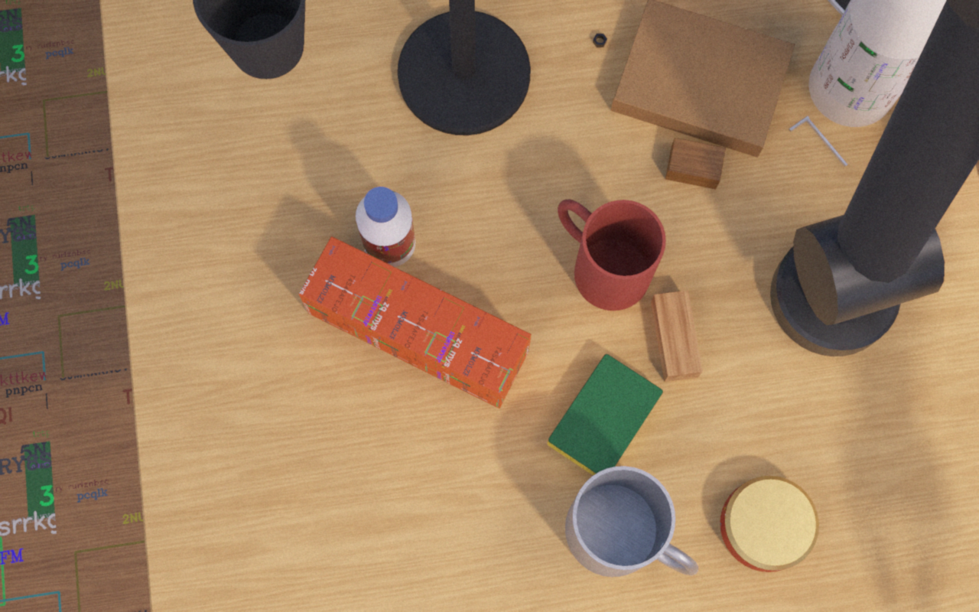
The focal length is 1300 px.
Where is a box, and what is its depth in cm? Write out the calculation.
Location: (415, 322)
Opposite edges: (312, 270), (517, 372)
Apparent size = √((517 − 312)² + (372 − 270)²) = 229 px
True size ≈ 21.0 cm
Depth = focal length × true size ÷ apparent size = 1300 × 21.0 ÷ 229 = 119.2 cm
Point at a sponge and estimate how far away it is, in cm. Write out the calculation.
Location: (604, 416)
Opposite edges: (575, 462), (634, 371)
Apparent size = √((634 − 575)² + (462 − 371)²) = 108 px
True size ≈ 10.2 cm
Depth = focal length × true size ÷ apparent size = 1300 × 10.2 ÷ 108 = 122.8 cm
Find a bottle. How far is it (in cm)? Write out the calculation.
Location: (386, 226)
Opposite edges: (359, 232), (412, 221)
Apparent size = √((412 − 359)² + (232 − 221)²) = 54 px
True size ≈ 4.9 cm
Depth = focal length × true size ÷ apparent size = 1300 × 4.9 ÷ 54 = 118.0 cm
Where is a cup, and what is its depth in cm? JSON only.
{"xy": [256, 27], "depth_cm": 104.9}
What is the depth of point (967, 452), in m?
1.228
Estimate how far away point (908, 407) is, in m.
1.239
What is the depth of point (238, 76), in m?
1.323
